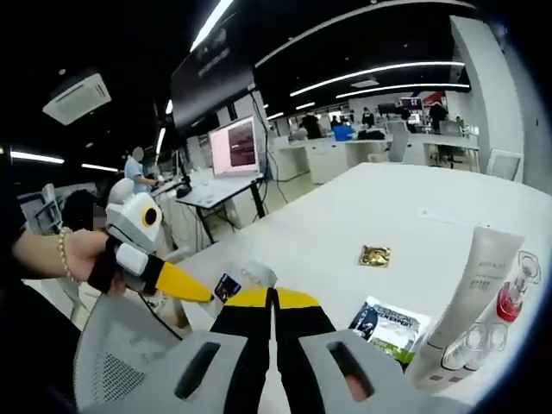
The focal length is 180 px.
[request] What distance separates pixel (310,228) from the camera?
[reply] 0.504m.
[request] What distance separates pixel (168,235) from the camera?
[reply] 1.715m.
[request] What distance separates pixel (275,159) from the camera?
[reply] 3.645m.
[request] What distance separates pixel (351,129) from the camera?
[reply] 2.380m.
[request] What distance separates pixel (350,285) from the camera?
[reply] 0.284m.
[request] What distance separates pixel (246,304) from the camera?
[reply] 0.085m.
